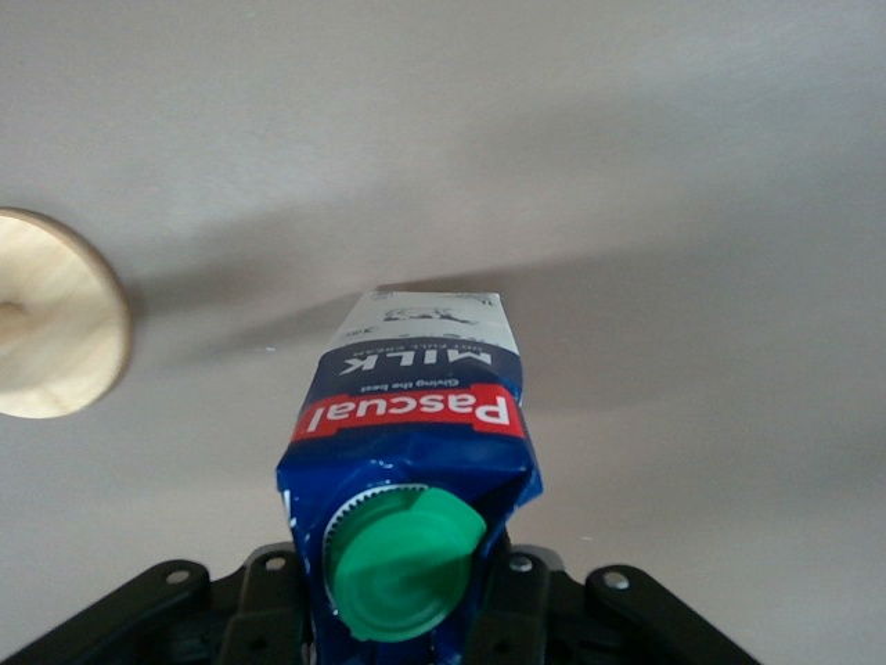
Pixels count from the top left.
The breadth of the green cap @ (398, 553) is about 2.9 cm.
